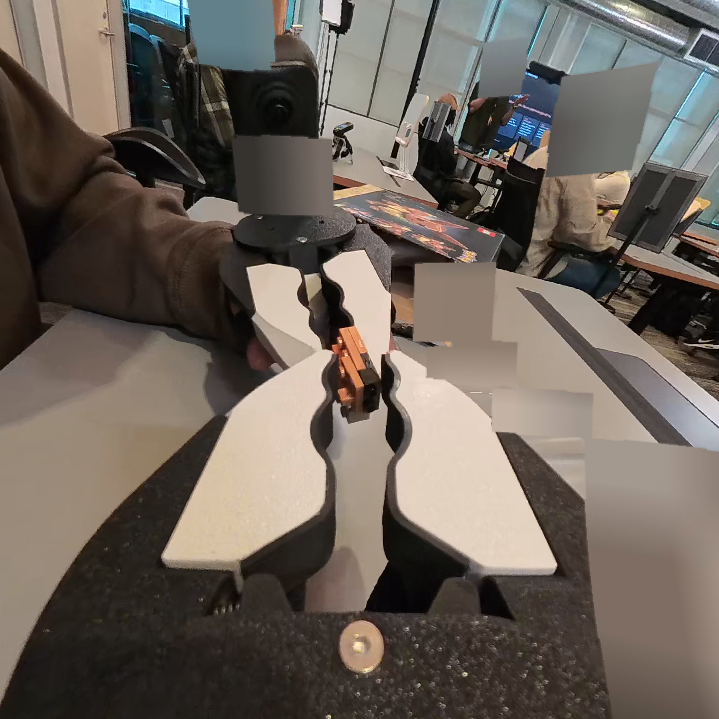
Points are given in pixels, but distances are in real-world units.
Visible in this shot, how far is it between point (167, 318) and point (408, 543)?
1.022ft

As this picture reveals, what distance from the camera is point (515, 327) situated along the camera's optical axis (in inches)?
21.40

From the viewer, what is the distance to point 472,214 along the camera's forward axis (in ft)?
14.10

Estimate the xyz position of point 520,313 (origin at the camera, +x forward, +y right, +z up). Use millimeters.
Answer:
(599, 252, 70)

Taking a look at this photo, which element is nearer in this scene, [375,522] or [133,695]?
[133,695]

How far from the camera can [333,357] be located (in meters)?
0.12

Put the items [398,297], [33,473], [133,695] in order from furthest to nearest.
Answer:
[398,297] → [33,473] → [133,695]

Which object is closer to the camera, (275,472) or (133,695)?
(133,695)

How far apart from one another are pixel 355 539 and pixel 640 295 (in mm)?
5703

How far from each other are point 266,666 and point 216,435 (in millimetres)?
52

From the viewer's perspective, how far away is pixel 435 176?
4133mm

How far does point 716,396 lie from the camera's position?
276.4 cm

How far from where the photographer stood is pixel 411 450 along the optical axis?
86 mm

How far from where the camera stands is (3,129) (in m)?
0.27

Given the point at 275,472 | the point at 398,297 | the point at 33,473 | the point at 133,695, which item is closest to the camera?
the point at 133,695

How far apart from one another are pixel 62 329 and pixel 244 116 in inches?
8.78

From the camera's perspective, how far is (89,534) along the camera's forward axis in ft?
0.60

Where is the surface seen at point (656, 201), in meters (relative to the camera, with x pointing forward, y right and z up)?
(1.680, 1.279, 0.676)

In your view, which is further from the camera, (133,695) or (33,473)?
(33,473)

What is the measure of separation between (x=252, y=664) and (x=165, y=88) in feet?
15.79

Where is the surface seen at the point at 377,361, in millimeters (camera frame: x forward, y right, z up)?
(159, 7, -1)

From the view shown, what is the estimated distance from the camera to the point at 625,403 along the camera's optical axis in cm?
44.4

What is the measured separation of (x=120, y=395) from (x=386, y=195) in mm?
551
